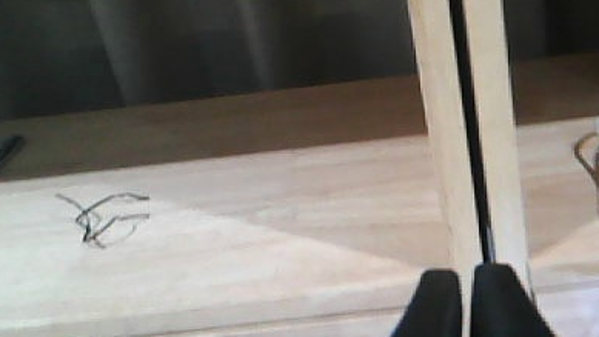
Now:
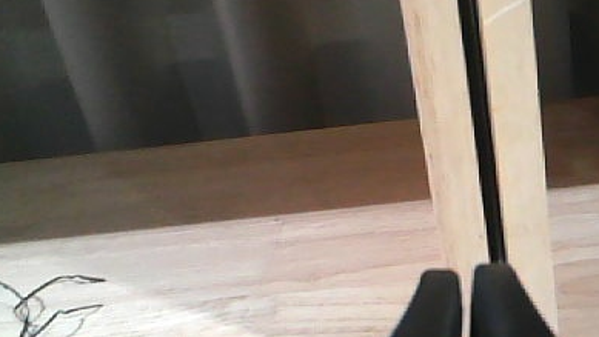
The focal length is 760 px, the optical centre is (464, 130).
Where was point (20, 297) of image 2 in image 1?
[81, 210]
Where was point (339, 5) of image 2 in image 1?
out of view
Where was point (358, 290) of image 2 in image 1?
[362, 199]
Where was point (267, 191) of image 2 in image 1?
[282, 132]
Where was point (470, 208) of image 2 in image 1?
[452, 105]
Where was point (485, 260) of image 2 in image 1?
[464, 149]
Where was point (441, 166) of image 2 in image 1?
[429, 71]
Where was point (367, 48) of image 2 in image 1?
[365, 18]
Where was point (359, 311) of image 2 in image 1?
[364, 213]
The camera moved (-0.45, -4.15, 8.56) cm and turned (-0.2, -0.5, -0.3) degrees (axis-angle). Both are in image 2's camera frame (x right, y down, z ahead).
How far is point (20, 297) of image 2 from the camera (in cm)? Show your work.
Same point in image 1: (81, 210)
Lens distortion: too large to triangulate
Estimated depth ~ 42.5 cm
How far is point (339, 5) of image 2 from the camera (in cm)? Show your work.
Same point in image 1: out of view, so can't triangulate
Estimated depth ~ 64.7 cm
